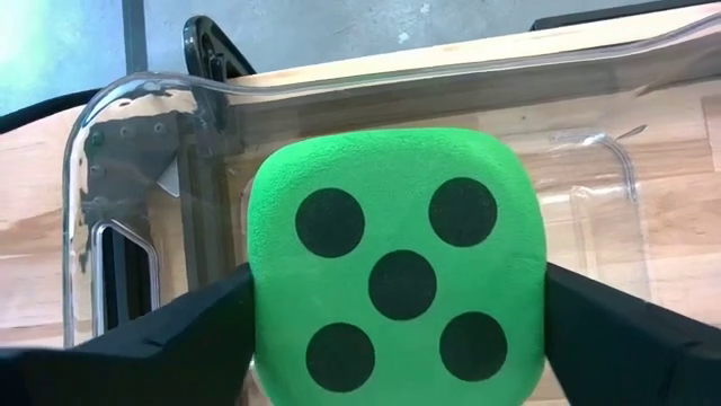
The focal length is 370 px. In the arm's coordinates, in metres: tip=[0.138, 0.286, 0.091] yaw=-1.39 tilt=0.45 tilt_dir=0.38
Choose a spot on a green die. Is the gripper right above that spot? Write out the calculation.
Green die: pixel (397, 240)
Where the gripper would land: (397, 270)
Offset right in the picture ≈ 0.000 m
Offset up in the picture ≈ 0.009 m
Picture right, in the arm's axes = (cos(yaw), sin(yaw)) = (cos(-1.39), sin(-1.39)) = (0.180, -0.984)
Picture up, in the arm's axes = (-sin(yaw), cos(yaw)) = (0.984, 0.180)
Move = offset right * picture right + offset up * picture up = 0.000 * (0.180, -0.984) + 0.009 * (0.984, 0.180) = (0.009, 0.002) m
New position = tip + move = (0.138, 0.286) + (0.009, 0.002) = (0.147, 0.288) m
Distance to move = sqrt(0.009^2 + 0.002^2) = 0.009 m
Lined up (within 0.02 m)? 0.009 < 0.02, so yes
